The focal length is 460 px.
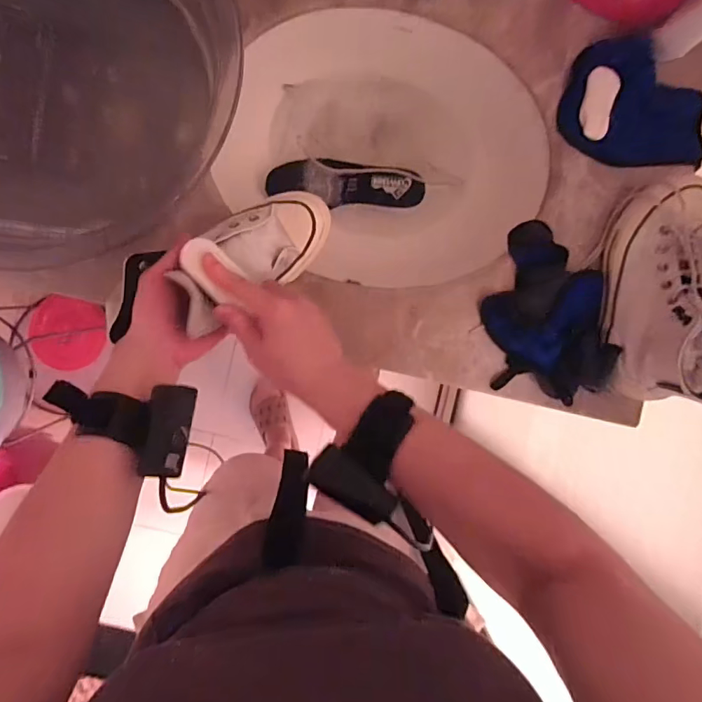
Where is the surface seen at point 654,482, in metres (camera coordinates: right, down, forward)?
(0.349, 0.145, 0.587)

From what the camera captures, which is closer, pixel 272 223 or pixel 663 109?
pixel 272 223

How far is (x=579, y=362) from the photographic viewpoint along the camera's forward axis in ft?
1.784

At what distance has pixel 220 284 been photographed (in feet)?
1.324

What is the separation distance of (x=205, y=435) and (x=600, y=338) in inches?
41.54

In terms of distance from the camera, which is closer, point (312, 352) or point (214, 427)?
point (312, 352)

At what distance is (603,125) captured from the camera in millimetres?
526

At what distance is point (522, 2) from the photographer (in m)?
0.535

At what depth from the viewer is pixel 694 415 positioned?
0.547 m

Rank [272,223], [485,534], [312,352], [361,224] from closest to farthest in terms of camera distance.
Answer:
[485,534]
[312,352]
[272,223]
[361,224]

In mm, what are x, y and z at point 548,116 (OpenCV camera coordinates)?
(240, -289, 543)

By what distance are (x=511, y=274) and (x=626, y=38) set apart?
0.310 m

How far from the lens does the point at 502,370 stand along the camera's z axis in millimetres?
564

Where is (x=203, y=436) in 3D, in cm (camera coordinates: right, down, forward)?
(-41.8, 23.0, 129.3)

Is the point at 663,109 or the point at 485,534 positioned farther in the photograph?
the point at 663,109

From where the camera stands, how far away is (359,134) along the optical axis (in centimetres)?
66.6

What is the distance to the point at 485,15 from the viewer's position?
0.533 meters

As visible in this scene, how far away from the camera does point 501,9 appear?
53.4 cm

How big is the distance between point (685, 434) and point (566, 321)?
0.179m

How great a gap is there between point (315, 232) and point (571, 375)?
0.334m

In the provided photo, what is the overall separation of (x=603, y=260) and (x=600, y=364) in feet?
0.403

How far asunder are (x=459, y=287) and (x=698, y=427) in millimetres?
288

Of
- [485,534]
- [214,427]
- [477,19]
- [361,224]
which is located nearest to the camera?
[485,534]
